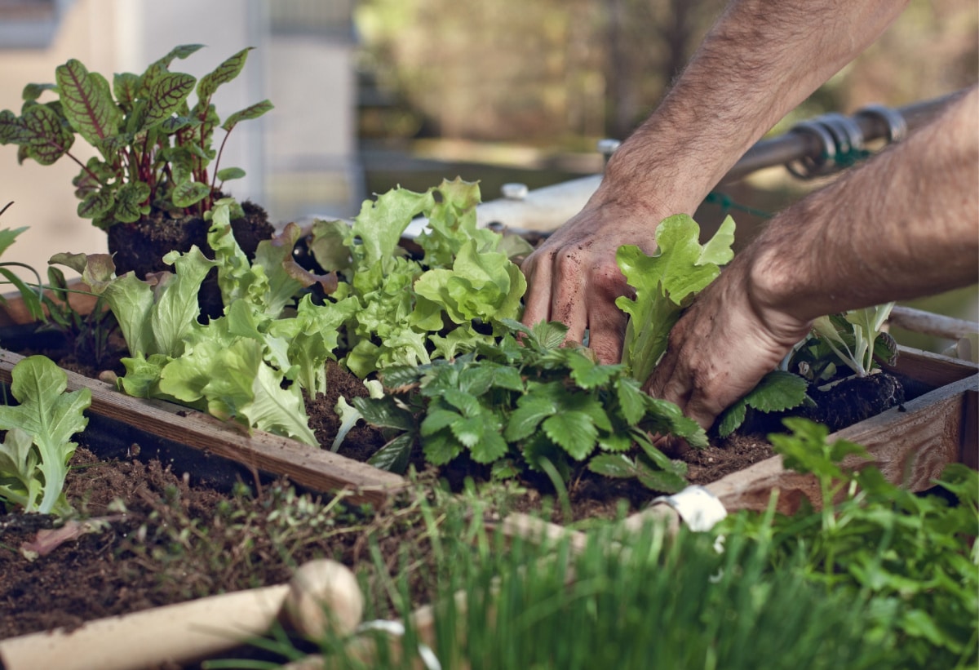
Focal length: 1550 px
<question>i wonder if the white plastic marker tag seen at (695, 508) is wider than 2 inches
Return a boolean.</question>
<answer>false</answer>
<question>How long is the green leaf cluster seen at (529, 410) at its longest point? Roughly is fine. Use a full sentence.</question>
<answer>Based on the photo, the length of the green leaf cluster seen at (529, 410) is estimated at 10 inches.</answer>
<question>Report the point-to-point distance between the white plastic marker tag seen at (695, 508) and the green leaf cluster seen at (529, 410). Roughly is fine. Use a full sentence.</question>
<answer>The vector from the white plastic marker tag seen at (695, 508) to the green leaf cluster seen at (529, 410) has a length of 5 inches.</answer>
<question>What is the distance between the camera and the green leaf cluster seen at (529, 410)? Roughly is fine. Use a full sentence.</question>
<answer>From where the picture was taken, the green leaf cluster seen at (529, 410) is about 42 inches away.</answer>
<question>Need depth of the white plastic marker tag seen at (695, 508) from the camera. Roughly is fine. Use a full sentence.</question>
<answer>The range from the camera to the white plastic marker tag seen at (695, 508) is 41 inches.</answer>
